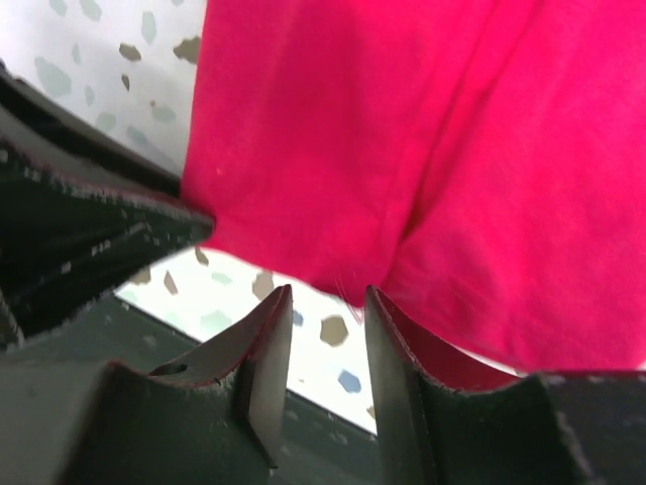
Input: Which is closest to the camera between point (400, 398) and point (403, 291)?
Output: point (400, 398)
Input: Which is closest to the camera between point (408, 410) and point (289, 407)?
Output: point (408, 410)
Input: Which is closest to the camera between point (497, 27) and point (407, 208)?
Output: point (497, 27)
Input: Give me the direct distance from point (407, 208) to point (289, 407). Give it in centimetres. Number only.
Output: 13.8
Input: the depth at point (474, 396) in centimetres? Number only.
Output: 4.2
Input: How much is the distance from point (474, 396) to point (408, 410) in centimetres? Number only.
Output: 3.2
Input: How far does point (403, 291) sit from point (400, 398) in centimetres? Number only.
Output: 8.4
